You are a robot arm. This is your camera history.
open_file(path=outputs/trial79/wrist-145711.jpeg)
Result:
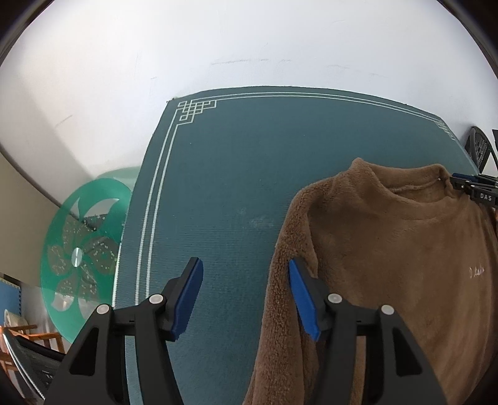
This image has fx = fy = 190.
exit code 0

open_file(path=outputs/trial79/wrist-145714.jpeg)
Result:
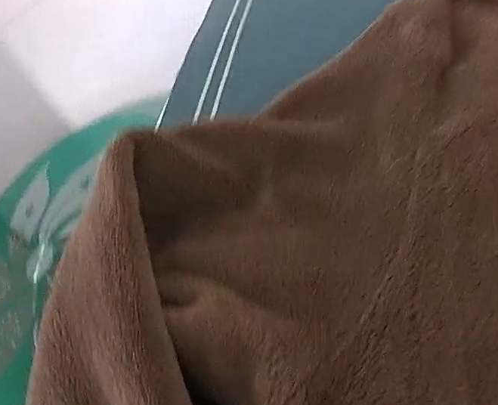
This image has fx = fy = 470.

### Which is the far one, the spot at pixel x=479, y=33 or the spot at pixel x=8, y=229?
the spot at pixel x=8, y=229

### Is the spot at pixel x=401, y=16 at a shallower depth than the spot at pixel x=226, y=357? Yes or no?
no

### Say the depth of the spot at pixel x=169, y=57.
67.6 centimeters

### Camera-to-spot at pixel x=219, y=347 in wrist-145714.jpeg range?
14.5 centimeters

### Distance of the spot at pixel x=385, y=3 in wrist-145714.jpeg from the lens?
30.0 centimeters

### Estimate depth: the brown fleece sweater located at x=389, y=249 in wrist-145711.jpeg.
14.4 centimeters

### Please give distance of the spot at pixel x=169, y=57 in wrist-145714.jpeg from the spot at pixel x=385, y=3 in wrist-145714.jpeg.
43.8 centimeters

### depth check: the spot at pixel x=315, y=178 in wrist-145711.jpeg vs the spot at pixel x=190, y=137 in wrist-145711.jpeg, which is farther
the spot at pixel x=190, y=137 in wrist-145711.jpeg

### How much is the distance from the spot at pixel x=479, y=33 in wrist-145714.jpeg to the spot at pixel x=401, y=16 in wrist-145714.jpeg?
4.2 centimeters

